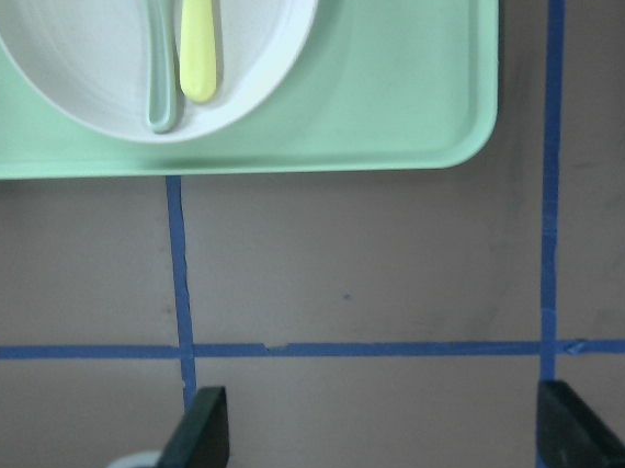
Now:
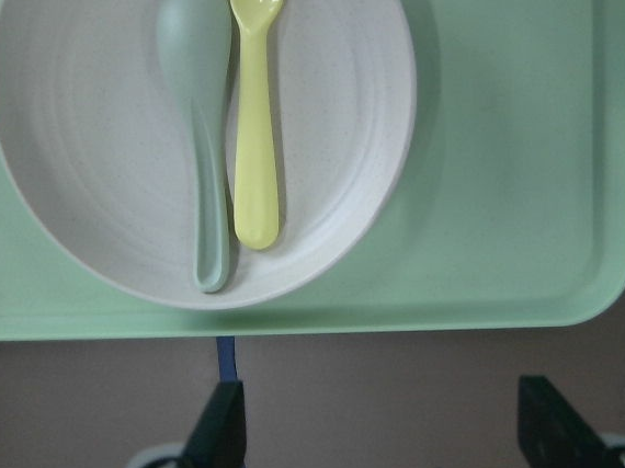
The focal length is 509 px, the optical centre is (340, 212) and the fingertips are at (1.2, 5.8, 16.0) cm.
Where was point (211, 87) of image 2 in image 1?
out of view
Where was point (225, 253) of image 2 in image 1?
[172, 103]
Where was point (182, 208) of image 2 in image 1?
[137, 68]
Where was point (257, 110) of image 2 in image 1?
out of view
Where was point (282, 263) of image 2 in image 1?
[218, 110]
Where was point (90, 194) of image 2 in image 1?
[61, 53]
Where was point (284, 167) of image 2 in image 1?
[221, 34]
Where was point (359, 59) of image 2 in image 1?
out of view
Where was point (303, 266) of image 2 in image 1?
[233, 109]
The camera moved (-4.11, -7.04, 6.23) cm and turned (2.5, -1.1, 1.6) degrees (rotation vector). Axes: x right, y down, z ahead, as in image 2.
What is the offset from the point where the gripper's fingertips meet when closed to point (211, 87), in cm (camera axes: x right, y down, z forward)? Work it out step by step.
Same point in image 1: out of view, so can't triangulate
Depth ≈ 24.6 cm
Right of the camera = (x - centre x) · depth / focal length = (211 - 340) · 24.6 / 509 = -6.2 cm
Down from the camera = (y - centre y) · depth / focal length = (87 - 212) · 24.6 / 509 = -6.0 cm
From the fingertips = (right, down, depth) - fingertips = (-6.2, -6.0, 24.6) - (1.2, 5.8, 16.0) = (-7.4, -11.8, 8.6) cm
Between the fingers? no
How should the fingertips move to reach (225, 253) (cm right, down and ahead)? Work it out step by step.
Same point in image 1: (172, 103)
Lens distortion: small
Corrected for the turn = (172, 103) rotated by (-2.5, 1.1, -1.6) degrees = (181, 131)
Parallax in y = 131 - 253 = -122 px
Pixels from centre = 131 - 212 = -81 px
Depth = (focal length · move down - pixels from centre · move ahead) / parallax = (509 · (-7.04) - (-81) · 6.23) / (-122) = (-3583.36 - (-504.63)) / (-122) = -3078.73 / (-122) = 25.2 cm
Right of the camera = (x - centre x) · depth / focal length = (225 - 340) · 25.2 / 509 = -5.7 cm
Down from the camera = (y - centre y) · depth / focal length = (253 - 212) · 25.2 / 509 = 2.0 cm
From the fingertips = (right, down, depth) - fingertips = (-5.7, 2.0, 25.2) - (1.2, 5.8, 16.0) = (-6.9, -3.8, 9.2) cm
Between the fingers? no
